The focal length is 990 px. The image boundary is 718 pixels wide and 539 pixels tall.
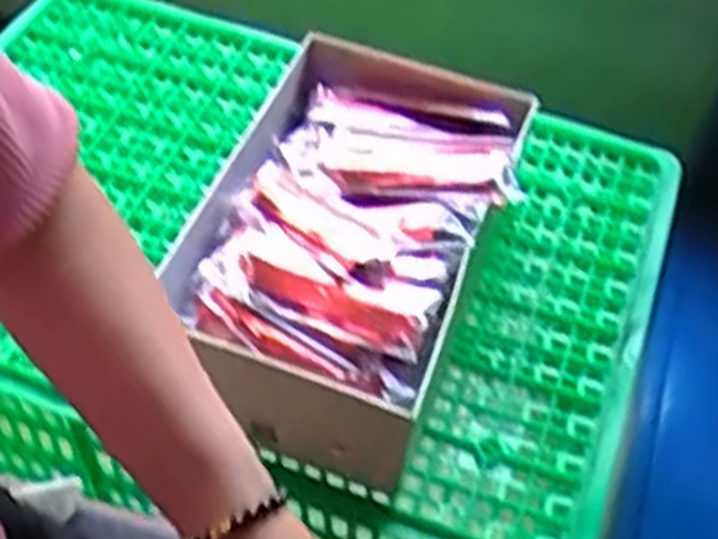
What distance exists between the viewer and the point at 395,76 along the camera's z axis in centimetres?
84.4

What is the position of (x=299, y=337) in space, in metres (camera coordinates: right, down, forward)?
(-0.040, 0.046, 0.674)

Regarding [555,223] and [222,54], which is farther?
[222,54]

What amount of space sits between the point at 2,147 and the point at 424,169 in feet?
1.392

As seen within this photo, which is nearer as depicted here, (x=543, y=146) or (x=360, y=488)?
(x=360, y=488)

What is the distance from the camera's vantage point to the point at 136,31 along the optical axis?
3.412 feet

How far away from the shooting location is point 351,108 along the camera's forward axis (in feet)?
2.707

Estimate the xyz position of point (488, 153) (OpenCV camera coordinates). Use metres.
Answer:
(0.098, -0.087, 0.748)

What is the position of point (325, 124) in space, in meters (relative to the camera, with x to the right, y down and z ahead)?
(-0.027, -0.118, 0.806)

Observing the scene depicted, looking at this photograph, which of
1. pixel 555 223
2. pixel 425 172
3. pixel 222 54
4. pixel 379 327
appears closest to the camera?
pixel 379 327

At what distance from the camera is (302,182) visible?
0.772 m

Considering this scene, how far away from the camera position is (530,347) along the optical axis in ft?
2.615

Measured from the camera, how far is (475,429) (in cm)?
74.2

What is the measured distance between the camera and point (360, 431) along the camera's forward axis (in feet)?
2.128

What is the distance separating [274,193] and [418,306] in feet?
0.562

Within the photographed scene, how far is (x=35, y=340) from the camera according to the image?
431 mm

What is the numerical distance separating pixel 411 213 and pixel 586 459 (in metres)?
0.219

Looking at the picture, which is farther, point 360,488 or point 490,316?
point 490,316

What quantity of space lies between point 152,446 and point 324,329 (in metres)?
0.252

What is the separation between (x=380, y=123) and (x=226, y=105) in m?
0.223

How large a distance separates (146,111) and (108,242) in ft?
1.745

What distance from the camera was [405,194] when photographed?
0.730 metres

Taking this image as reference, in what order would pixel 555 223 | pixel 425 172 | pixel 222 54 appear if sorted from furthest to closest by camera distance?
1. pixel 222 54
2. pixel 555 223
3. pixel 425 172
